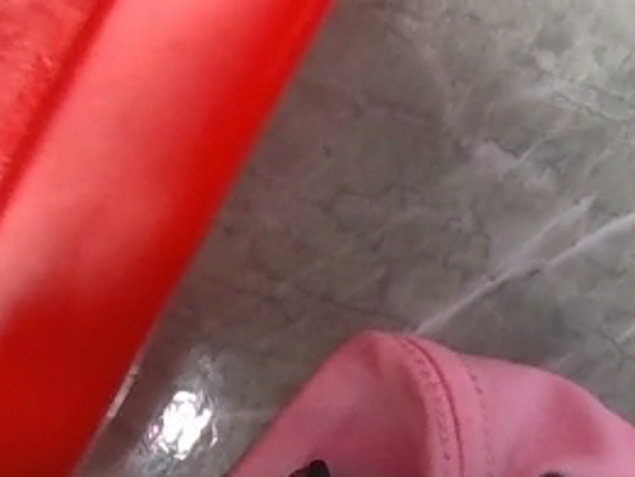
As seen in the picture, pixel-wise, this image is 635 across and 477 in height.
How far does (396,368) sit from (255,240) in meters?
0.029

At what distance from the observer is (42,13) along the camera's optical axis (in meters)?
0.145

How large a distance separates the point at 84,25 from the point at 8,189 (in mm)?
25

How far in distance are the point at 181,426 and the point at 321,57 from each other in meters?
0.061

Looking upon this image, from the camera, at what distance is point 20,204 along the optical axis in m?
0.139

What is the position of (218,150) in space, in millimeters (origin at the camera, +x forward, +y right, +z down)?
(140, -13, -12)

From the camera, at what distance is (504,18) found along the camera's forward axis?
0.145 meters

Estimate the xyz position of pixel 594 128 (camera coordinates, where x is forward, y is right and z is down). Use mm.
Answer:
(146, 43, -17)

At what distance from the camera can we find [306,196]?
14.9cm

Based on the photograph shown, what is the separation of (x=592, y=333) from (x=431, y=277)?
2.8 centimetres

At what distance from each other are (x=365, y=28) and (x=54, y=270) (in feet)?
0.184

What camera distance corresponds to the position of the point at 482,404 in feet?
0.463

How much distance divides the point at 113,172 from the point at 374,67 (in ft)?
0.134

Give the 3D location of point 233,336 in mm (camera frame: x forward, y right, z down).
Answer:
(152, -13, 15)

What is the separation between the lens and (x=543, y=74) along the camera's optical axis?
146 mm

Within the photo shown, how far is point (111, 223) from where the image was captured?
13.8 centimetres

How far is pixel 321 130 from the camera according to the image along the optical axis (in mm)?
148

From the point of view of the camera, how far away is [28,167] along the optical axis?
0.139 m
